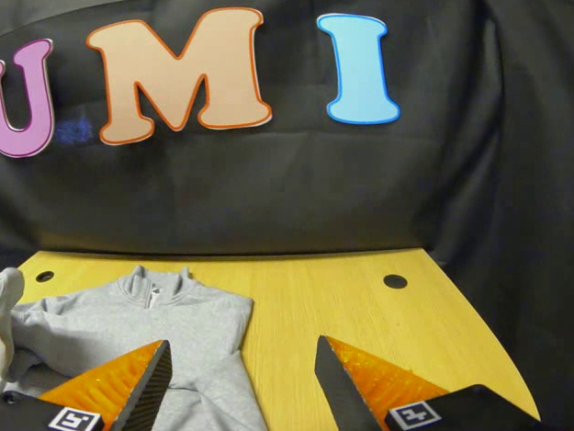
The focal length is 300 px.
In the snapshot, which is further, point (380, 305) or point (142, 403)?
point (380, 305)

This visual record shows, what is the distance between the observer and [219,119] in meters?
0.569

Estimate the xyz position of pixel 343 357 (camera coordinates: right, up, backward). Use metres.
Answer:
(0.029, -0.075, -0.123)

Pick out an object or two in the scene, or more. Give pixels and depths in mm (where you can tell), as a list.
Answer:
- sleeve (5,323)
- grey sweatshirt (199,339): 411 mm
- yellow wooden table (388,334): 463 mm

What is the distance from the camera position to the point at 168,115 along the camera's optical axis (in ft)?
1.772

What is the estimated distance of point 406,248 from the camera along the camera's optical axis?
752 millimetres

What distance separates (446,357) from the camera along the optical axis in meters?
0.398

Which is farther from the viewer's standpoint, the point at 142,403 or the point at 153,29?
the point at 153,29

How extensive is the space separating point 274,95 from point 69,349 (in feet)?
2.176

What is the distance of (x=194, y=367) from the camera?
0.356 meters

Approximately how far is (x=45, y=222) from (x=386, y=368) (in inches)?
31.75

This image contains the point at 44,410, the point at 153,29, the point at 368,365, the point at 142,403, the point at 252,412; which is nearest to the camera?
the point at 44,410

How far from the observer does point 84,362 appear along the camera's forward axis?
1.043 ft

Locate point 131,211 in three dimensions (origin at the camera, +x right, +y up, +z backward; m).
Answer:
(-0.355, 0.011, -0.610)

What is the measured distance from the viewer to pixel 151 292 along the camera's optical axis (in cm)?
53.4

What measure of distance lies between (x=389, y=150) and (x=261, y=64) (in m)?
0.355

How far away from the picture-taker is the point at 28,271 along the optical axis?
21.21 inches

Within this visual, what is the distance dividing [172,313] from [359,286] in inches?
14.95
